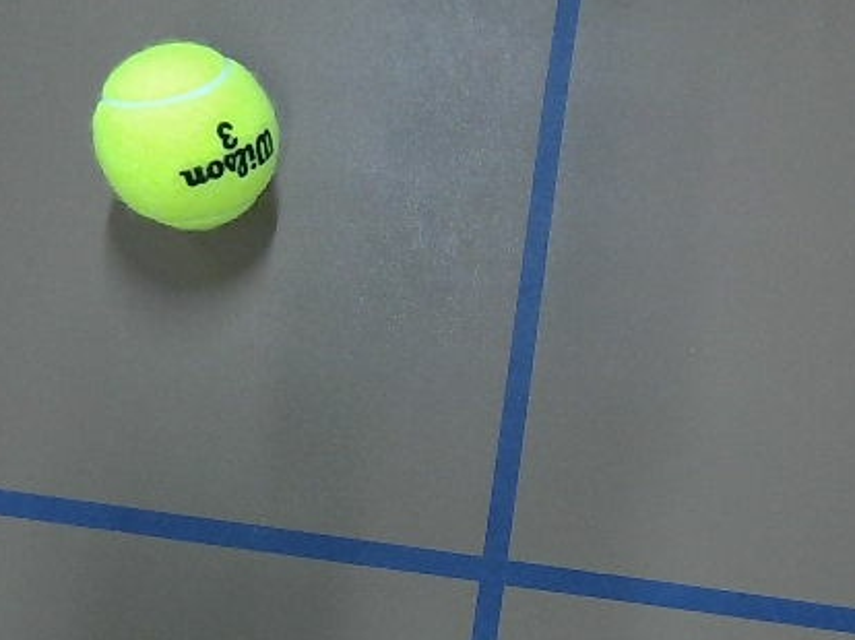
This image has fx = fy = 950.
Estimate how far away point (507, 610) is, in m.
0.382
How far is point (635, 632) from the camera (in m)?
0.384
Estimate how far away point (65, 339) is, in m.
0.390
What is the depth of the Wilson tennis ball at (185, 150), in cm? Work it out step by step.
Real size ≈ 6.7 cm
Opposite edges: (185, 42), (185, 228)
Apparent size = 228 - 42 = 186 px
Depth = focal length × real size / apparent size = 950 × 6.7 / 186 = 34.2 cm
